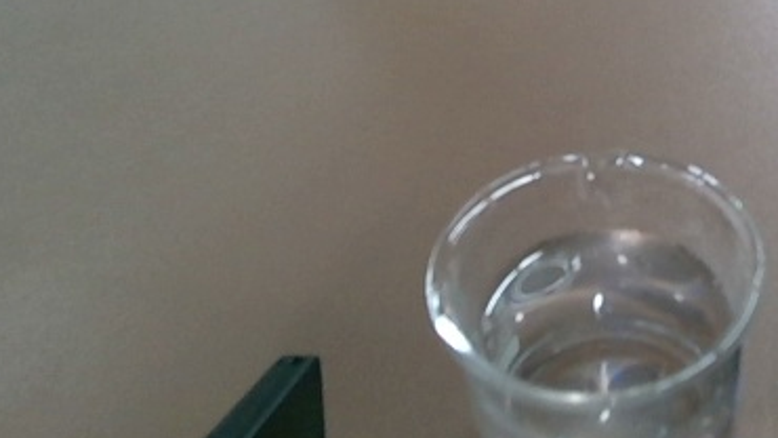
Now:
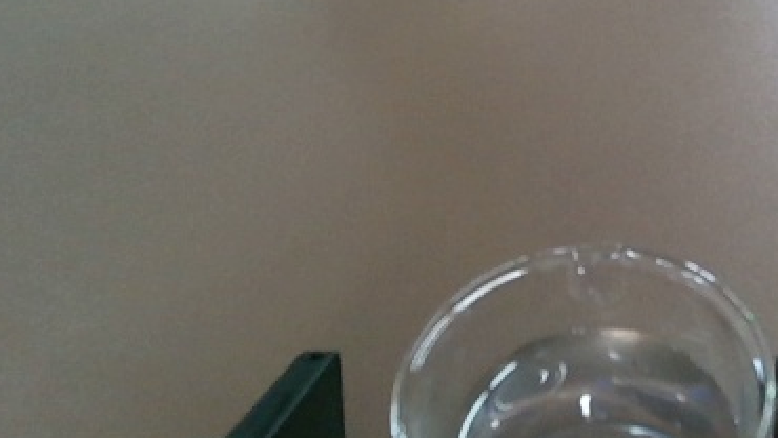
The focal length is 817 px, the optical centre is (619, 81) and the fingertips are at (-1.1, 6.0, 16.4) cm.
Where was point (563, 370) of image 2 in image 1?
[575, 265]
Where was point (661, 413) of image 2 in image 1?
[661, 308]
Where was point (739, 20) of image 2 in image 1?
out of view
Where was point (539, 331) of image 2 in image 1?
[553, 230]
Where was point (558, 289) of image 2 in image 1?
[569, 192]
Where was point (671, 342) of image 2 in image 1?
[672, 238]
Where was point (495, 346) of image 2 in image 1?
[514, 241]
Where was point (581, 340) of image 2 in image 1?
[591, 240]
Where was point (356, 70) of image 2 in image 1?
[358, 14]
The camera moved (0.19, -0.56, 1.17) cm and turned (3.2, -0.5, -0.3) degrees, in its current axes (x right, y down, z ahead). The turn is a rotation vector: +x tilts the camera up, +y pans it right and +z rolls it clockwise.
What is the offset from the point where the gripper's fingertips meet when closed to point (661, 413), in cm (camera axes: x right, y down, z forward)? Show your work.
Same point in image 1: (661, 308)
Lens distortion: small
Without the rotation = (661, 308) rotated by (-3.2, 0.5, 0.3) degrees = (668, 358)
Disparity in y = 358 - 413 = -55 px
Pixels from centre = 358 - 81 = 277 px
Depth = (focal length · move down - pixels from centre · move ahead) / disparity = (817 · (-0.56) - 277 · 1.17) / (-55) = (-457.52 - 324.09) / (-55) = -781.61 / (-55) = 14.2 cm
Right of the camera = (x - centre x) · depth / focal length = (661 - 619) · 14.2 / 817 = 0.7 cm
Down from the camera = (y - centre y) · depth / focal length = (413 - 81) · 14.2 / 817 = 5.8 cm
Offset = (right, down, depth) - fingertips = (0.7, 5.8, 14.2) - (-1.1, 6.0, 16.4) = (1.8, -0.2, -2.2) cm
Between the fingers? yes
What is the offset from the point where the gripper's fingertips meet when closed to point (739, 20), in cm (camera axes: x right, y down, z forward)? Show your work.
Same point in image 1: out of view, so can't triangulate
Depth ≈ 31.7 cm
Right of the camera = (x - centre x) · depth / focal length = (739 - 619) · 31.7 / 817 = 4.7 cm
Down from the camera = (y - centre y) · depth / focal length = (20 - 81) · 31.7 / 817 = -2.4 cm
Offset = (right, down, depth) - fingertips = (4.7, -2.4, 31.7) - (-1.1, 6.0, 16.4) = (5.8, -8.4, 15.3) cm
Between the fingers? no
